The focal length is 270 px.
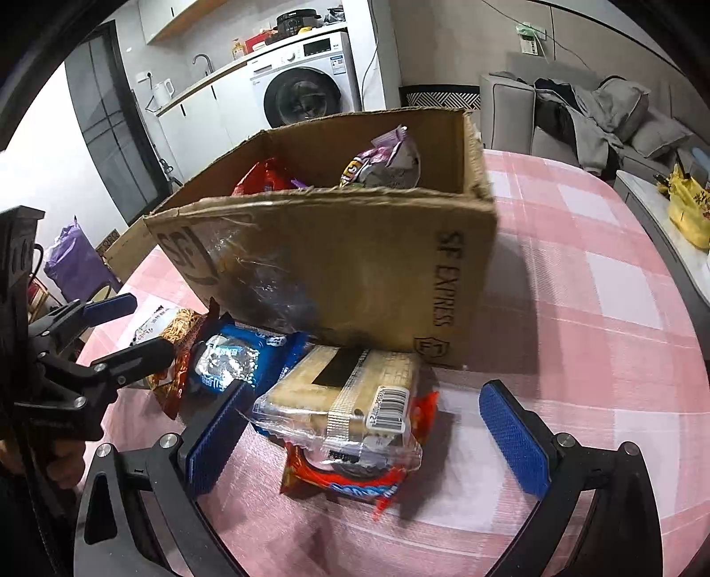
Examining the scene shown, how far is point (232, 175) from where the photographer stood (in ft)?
0.724

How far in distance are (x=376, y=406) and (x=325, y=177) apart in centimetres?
25.1

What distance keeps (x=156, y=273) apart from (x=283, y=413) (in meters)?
0.357

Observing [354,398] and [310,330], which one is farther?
[310,330]

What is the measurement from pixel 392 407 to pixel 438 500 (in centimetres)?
6.9

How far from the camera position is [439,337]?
0.141 meters

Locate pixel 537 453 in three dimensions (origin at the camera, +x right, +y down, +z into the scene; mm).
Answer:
(50, 43, 60)

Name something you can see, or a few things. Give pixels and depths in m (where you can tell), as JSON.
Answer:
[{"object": "yellow bag", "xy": [688, 213]}, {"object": "red pack", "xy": [346, 484], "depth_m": 0.112}, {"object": "clear cracker pack", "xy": [351, 400]}]

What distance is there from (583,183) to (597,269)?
0.237 metres

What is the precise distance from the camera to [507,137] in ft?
3.362

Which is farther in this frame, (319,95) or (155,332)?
(319,95)

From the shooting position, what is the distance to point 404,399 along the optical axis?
0.388ft

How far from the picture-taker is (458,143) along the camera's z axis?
0.659 feet

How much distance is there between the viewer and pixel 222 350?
0.536 ft

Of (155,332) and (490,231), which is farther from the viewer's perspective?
(155,332)

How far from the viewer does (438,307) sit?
12.3 centimetres

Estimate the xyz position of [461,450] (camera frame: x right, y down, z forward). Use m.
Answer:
(0.054, 0.082, 0.134)

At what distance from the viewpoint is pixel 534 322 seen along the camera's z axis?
0.178m
